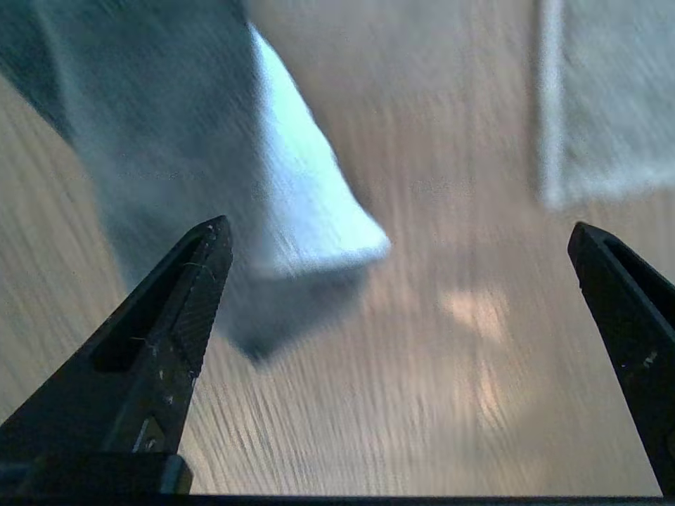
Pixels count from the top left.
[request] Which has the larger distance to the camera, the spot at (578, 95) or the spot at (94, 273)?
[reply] spot at (94, 273)
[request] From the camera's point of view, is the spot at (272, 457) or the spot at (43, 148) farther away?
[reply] spot at (272, 457)
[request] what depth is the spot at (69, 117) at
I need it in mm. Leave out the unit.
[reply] 182
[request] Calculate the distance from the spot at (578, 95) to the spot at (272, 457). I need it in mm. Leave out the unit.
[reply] 246
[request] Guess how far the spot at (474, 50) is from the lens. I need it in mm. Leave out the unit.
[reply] 175
